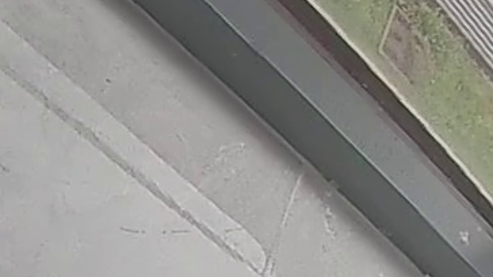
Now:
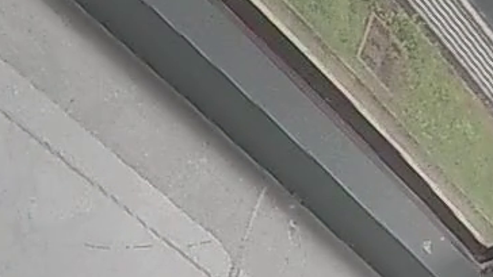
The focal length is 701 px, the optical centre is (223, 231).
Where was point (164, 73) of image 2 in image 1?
[202, 55]
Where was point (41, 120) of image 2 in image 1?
[77, 100]
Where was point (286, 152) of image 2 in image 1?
[325, 137]
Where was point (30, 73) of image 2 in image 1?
[66, 52]
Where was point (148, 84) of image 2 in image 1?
[185, 66]
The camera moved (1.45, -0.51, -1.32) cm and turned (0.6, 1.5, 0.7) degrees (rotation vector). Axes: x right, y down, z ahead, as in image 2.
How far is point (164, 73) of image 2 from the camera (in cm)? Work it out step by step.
Match in image 1: (202, 55)
Lens distortion: small
With the camera's turn undone = (202, 55) rotated by (-0.6, -1.5, -0.7) degrees = (182, 63)
Disparity in x = 182 - 164 = 18 px
Pixels from centre = 182 - 223 = -41 px
Depth = (focal length * move right - pixels from centre * move ahead) / disparity = (701 * 1.45 - (-41) * (-1.32)) / 18 = (1016.45 - 54.12) / 18 = 962.33 / 18 = 53.5 cm
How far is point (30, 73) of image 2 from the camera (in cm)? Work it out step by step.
Match in image 1: (66, 52)
Lens distortion: too large to triangulate
Depth ~ 47.4 cm
